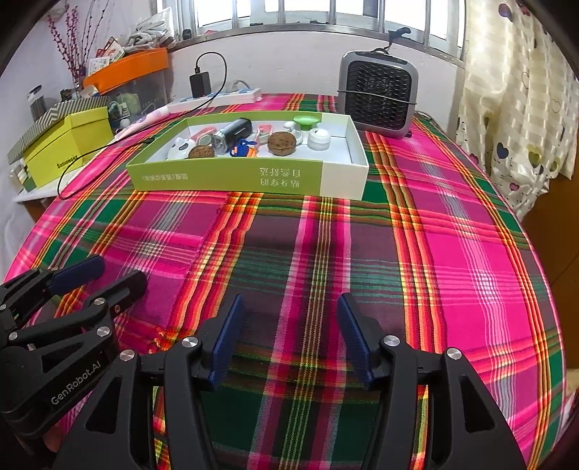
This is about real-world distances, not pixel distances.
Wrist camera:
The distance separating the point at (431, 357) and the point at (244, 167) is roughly 17.7 cm.
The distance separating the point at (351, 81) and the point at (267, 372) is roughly 34.4 cm.
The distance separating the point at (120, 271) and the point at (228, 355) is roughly 12.6 cm.
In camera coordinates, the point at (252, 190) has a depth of 19.1 cm.
